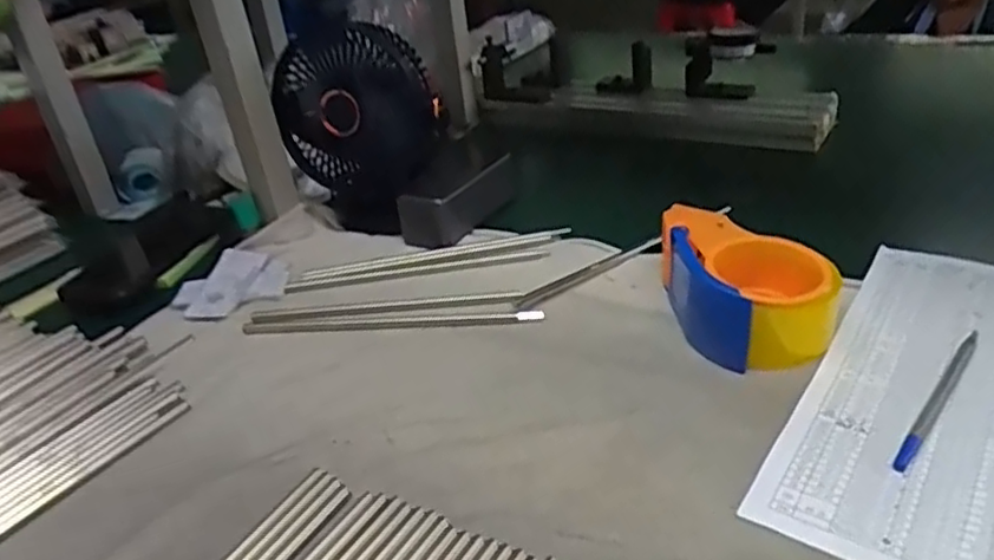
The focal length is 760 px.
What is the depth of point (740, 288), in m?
0.497
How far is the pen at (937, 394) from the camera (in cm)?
44.1
